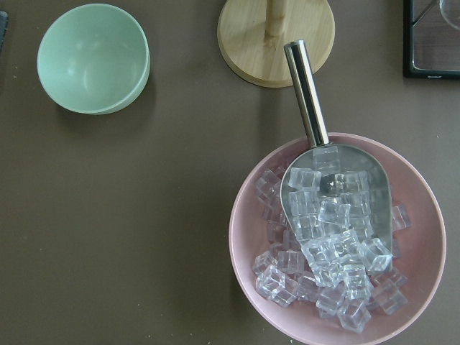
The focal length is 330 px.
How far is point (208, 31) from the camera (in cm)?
44.1
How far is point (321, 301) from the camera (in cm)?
32.7
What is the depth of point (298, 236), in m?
0.322
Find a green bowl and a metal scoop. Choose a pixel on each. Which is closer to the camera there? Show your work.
Green bowl: pixel (93, 59), depth ≈ 43.3 cm
Metal scoop: pixel (355, 159), depth ≈ 31.6 cm
Depths: 31.6 < 43.3
Closer: metal scoop
